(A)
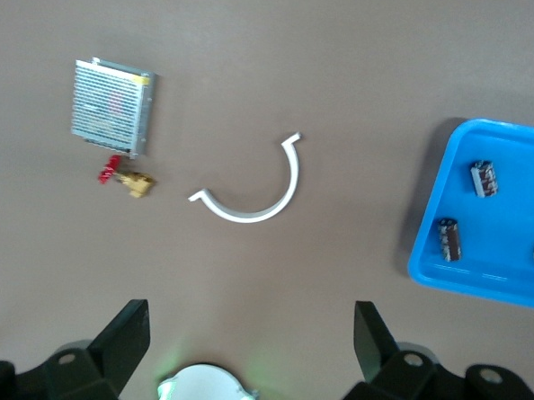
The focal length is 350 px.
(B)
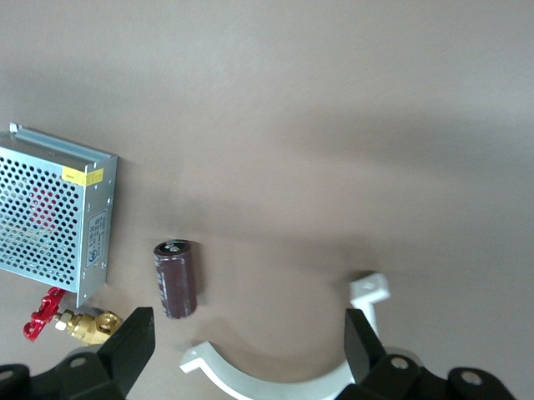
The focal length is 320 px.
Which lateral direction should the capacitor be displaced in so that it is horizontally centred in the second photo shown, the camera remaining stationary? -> right
